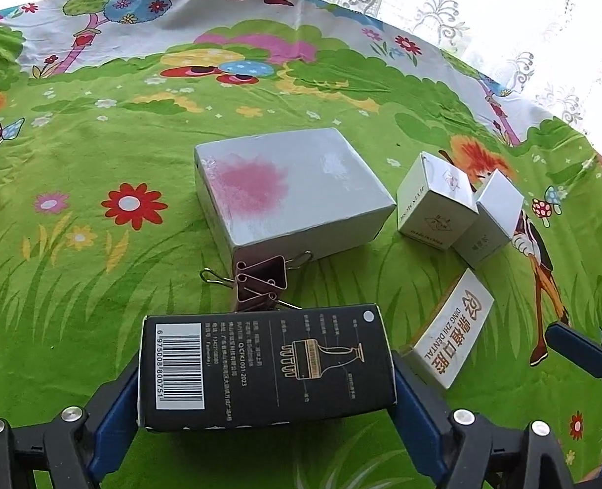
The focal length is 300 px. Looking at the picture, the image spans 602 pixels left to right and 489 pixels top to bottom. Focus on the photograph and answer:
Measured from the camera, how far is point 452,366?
13.2cm

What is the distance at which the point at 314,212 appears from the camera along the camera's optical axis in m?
0.136

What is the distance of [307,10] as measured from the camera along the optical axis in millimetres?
332

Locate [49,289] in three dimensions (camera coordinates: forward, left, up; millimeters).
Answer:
(113, 126, -20)

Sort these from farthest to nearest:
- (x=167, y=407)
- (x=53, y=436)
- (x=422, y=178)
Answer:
(x=422, y=178) → (x=167, y=407) → (x=53, y=436)

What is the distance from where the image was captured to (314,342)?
0.313 feet

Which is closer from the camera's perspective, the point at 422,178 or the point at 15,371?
the point at 15,371

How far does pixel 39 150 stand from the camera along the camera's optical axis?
0.512 feet

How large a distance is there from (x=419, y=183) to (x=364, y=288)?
0.073m

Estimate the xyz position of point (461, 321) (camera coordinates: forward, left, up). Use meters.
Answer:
(0.149, -0.091, -0.041)

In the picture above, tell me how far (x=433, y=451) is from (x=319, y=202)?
0.110 meters

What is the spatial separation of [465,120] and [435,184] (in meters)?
0.252

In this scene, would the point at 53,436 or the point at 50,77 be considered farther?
the point at 50,77

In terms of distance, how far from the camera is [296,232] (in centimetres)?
12.8

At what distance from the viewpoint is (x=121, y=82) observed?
0.724ft

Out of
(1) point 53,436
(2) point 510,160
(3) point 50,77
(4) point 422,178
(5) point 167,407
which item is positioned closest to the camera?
(1) point 53,436

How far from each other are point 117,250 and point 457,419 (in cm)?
16.2

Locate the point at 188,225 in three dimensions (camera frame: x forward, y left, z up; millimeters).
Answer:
(155, 59, 11)

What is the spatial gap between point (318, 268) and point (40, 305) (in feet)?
0.484

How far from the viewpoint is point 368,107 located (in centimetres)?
27.8

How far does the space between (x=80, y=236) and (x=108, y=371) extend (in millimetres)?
76

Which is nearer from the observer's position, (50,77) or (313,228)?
(313,228)

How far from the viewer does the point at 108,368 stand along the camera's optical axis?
0.106 m
